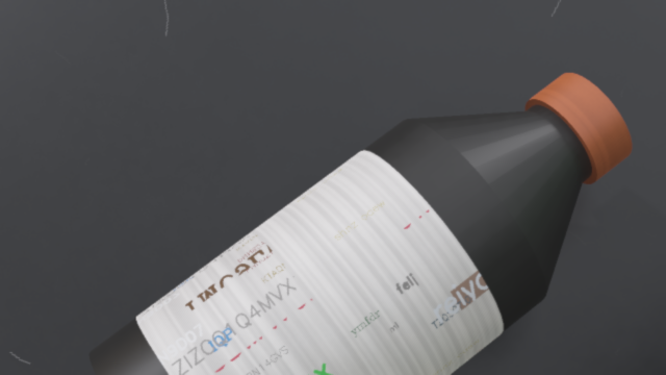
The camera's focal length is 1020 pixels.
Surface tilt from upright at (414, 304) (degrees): 64 deg
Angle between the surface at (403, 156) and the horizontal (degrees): 37 deg
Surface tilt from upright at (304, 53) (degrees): 90 deg
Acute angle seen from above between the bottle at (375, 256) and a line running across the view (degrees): 37 deg
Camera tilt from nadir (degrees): 15 deg
